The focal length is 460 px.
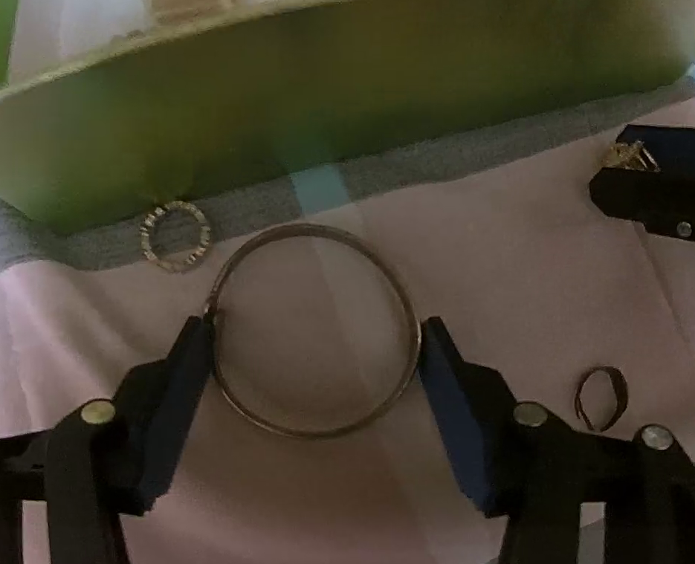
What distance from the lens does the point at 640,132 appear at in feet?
0.440

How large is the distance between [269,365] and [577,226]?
0.110 meters

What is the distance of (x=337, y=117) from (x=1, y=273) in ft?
0.394

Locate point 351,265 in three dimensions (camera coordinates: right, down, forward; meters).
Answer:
(0.001, -0.005, 0.134)

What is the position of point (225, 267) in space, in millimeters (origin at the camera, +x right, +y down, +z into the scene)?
(-35, -4, 130)

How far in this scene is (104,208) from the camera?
11.8 centimetres

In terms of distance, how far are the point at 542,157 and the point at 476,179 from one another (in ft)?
0.096

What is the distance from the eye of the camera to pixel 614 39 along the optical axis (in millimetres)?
111

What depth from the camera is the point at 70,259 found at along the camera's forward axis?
125 millimetres

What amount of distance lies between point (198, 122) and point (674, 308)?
17.1cm

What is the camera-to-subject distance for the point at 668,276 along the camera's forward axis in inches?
5.61

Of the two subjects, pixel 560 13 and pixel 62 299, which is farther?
pixel 62 299

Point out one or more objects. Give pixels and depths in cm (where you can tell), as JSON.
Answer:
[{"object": "thin metal bangle", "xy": [316, 327]}, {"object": "trinket", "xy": [632, 156], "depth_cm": 13.2}, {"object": "green box", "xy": [312, 94], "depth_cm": 9.9}, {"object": "dark ring", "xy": [601, 397]}, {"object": "small studded ring", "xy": [175, 237]}]

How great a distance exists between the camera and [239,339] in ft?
0.415

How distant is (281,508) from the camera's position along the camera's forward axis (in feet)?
0.383

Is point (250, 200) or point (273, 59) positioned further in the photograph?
point (250, 200)

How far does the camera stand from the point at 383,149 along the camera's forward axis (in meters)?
0.141
